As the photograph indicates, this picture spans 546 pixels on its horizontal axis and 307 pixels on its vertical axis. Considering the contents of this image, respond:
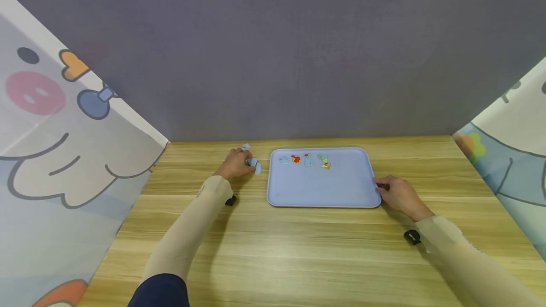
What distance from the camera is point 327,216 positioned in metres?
0.498

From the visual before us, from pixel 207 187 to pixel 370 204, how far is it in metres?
0.415

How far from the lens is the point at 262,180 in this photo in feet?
1.967

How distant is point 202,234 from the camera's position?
410 millimetres

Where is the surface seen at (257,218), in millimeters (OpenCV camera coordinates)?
(-47, 194, 521)

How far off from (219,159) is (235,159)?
5.53 inches

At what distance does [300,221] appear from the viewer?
1.636 feet

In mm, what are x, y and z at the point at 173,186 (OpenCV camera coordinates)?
(-328, 118, 621)

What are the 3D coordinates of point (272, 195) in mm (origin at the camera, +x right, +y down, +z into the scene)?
(-7, 135, 552)

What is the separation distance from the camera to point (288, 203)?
531 mm

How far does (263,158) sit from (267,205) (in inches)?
6.89

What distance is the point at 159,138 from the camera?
0.679 metres

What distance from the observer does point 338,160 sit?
1.969 feet

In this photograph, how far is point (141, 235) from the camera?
52.5 cm

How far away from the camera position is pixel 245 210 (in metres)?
0.537

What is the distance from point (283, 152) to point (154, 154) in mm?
451

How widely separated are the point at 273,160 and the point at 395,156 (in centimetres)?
38.7
